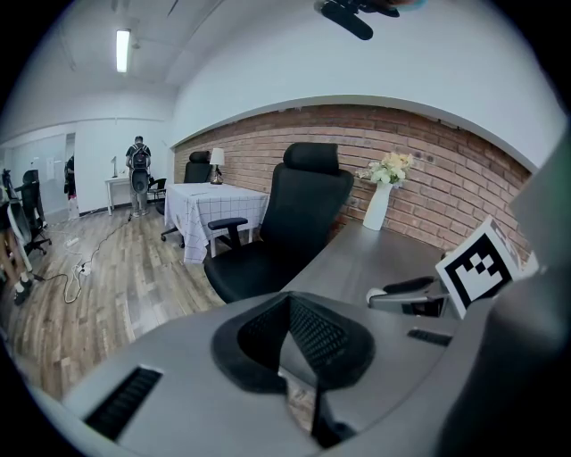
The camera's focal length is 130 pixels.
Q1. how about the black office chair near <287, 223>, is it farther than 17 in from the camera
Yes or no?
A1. Yes.

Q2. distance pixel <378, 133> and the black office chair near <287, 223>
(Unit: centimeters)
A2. About 75.3 cm.

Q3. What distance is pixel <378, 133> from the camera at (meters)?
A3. About 0.570 m.

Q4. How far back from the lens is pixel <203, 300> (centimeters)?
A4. About 83.3 cm.

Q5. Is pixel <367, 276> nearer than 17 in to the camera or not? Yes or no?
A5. Yes.

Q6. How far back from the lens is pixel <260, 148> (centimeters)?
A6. About 103.7 cm.

